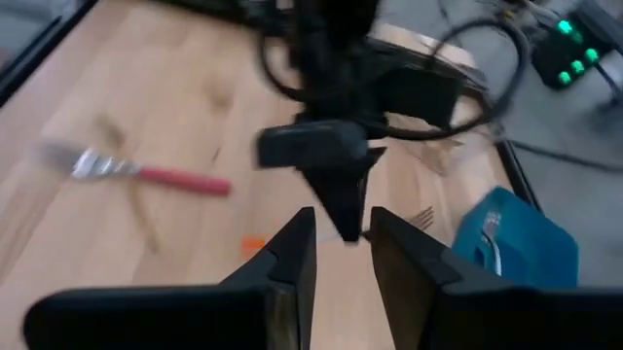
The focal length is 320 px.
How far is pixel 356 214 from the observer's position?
241 millimetres

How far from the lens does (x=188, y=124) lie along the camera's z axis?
0.399 m

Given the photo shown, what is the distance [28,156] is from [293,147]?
319 mm

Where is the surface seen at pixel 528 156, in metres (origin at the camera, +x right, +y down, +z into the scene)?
(1.456, -0.115, 2.088)

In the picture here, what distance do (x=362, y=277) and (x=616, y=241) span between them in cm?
235.2

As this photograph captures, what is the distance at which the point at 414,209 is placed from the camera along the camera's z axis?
0.435m

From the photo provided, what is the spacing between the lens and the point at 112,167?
33.7cm

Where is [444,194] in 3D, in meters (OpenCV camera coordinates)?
(0.201, 0.032, 0.470)

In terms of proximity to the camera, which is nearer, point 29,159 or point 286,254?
point 286,254

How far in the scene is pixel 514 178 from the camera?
1.736 ft

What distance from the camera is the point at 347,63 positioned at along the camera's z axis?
0.204m

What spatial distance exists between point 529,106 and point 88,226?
2.989 m

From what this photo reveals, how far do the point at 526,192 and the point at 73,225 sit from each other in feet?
2.000

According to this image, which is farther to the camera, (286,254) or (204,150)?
(204,150)

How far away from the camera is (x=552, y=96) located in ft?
8.883

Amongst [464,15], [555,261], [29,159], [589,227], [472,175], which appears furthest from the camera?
[464,15]

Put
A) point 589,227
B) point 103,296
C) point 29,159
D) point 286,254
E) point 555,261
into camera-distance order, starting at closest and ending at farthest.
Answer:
point 103,296 → point 286,254 → point 29,159 → point 555,261 → point 589,227

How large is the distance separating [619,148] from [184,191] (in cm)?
345.2

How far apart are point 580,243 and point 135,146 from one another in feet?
7.433

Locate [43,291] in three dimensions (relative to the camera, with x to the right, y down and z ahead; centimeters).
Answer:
(-22.1, 9.8, 26.0)

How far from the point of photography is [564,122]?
2.509 metres

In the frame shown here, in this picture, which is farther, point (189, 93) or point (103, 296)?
point (189, 93)

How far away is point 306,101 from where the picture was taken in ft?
0.710
